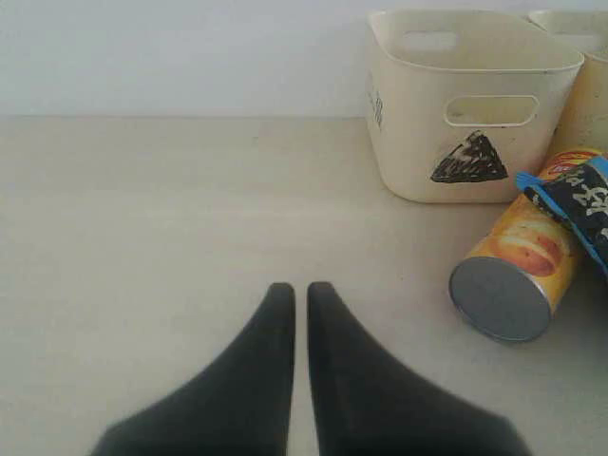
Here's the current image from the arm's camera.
### By what amount is the surface at (x=98, y=61) deeper than the yellow-red tube at pixel (x=517, y=283)?
Approx. 0.330 m.

### Measure how far the triangle bin at pixel (x=408, y=142) and the surface at (x=337, y=170) are from each other.
Approx. 0.119 m.

### The yellow-red tube at pixel (x=517, y=283) and the surface at (x=98, y=61): distance?
Approx. 0.579 m.

### I need the actual distance from the surface at (x=506, y=312) to the surface at (x=103, y=120), not the on-screen one.
Approx. 0.568 m.

### What is the distance between the camera and the triangle bin at pixel (x=408, y=142)?
Approx. 0.433 m.

### Does the surface at (x=506, y=312) lie beyond 0.74 m of the camera? True or false?
False.

### Ranking the surface at (x=320, y=54) and the surface at (x=363, y=219) by distance from the camera, which comes out farther?
The surface at (x=320, y=54).

### Give me the range from the camera to the surface at (x=337, y=170).
Approx. 0.536 m.

